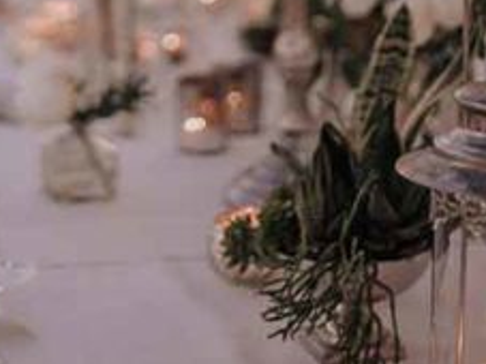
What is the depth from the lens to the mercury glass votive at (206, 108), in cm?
309.0
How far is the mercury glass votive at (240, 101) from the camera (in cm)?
313.5
